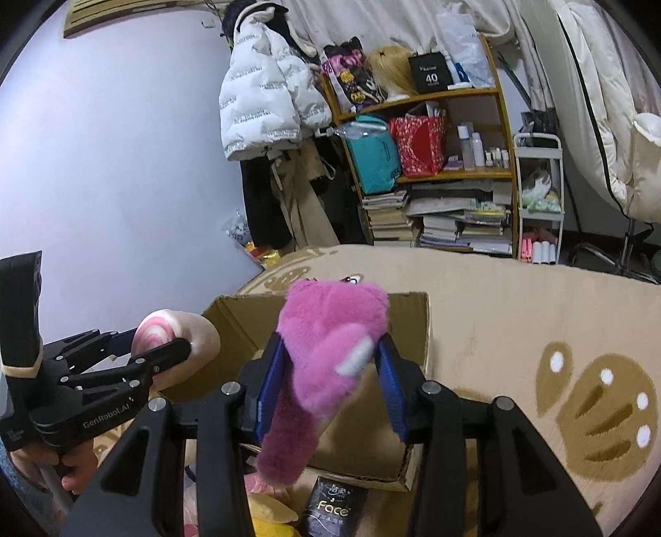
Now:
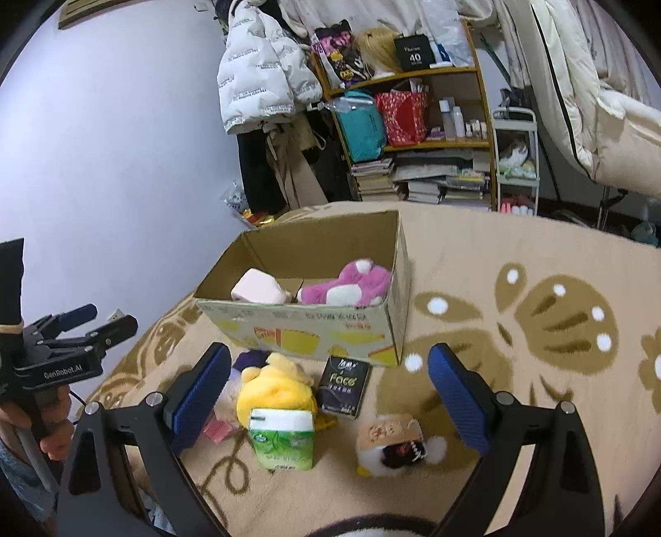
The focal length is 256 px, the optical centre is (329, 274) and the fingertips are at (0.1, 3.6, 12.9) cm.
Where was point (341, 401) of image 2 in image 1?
[330, 531]
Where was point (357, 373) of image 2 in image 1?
[351, 502]
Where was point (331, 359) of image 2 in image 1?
[321, 481]
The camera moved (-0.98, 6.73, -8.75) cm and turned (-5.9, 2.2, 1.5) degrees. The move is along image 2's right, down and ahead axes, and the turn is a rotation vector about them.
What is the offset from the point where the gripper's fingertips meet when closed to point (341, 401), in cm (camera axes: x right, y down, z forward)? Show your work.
Same point in image 1: (330, 531)
Lens distortion: too large to triangulate
Depth ≈ 23.1 cm
Right of the camera ≈ 1.1 cm
Down from the camera ≈ 12.6 cm
From the fingertips = (right, down, depth) − fingertips = (1.1, 12.6, 23.1) − (0.1, 3.6, 12.9) = (1.0, 9.0, 10.2) cm
Between the fingers? no
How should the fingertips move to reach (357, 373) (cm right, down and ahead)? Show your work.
Same point in image 1: (351, 502)
Lens distortion: too large to triangulate
Depth ≈ 25.1 cm
Right of the camera ≈ 2.9 cm
Down from the camera ≈ 10.4 cm
From the fingertips = (right, down, depth) − fingertips = (2.9, 10.4, 25.1) − (0.1, 3.6, 12.9) = (2.8, 6.8, 12.2) cm
Between the fingers? no
